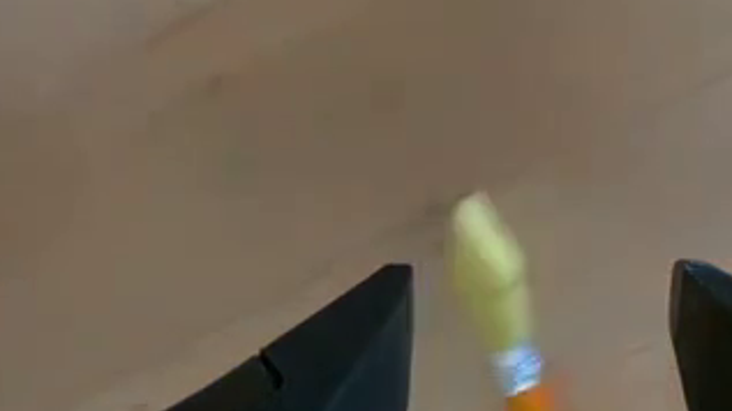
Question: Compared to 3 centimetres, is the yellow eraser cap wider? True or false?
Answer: false

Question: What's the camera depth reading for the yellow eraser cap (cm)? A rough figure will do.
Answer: 13

